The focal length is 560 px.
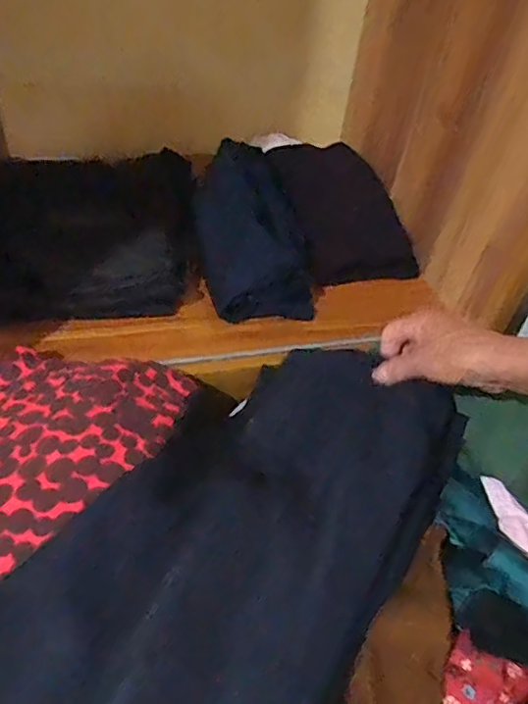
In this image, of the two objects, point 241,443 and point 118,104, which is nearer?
point 241,443

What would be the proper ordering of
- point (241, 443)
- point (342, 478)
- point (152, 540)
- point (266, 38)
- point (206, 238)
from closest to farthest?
point (152, 540) < point (342, 478) < point (241, 443) < point (206, 238) < point (266, 38)

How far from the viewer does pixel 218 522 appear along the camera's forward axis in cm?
41.0

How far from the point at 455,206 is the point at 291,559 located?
461mm

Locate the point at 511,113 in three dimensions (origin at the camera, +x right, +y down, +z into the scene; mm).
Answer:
(242, -234, 548)

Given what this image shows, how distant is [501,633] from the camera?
37.1cm

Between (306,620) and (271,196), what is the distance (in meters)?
0.52

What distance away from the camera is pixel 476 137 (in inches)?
23.83

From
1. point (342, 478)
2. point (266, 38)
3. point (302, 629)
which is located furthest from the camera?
point (266, 38)

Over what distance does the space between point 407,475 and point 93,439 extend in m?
0.24

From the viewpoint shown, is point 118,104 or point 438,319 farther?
point 118,104

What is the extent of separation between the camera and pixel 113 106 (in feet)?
2.75

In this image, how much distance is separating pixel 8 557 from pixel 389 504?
0.890 feet

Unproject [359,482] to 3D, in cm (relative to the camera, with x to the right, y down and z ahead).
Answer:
(7.3, 10.1, 43.1)

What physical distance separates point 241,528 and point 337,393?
0.16m

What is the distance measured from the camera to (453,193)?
0.66 meters

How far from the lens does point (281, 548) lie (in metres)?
0.39

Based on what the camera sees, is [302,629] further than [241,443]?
No

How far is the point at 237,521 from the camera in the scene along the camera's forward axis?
1.349ft

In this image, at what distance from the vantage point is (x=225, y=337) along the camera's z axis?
63.0cm

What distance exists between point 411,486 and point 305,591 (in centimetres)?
11.5

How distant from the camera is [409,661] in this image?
13.40 inches

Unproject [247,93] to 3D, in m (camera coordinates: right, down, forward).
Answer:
(-0.024, -0.386, 0.836)
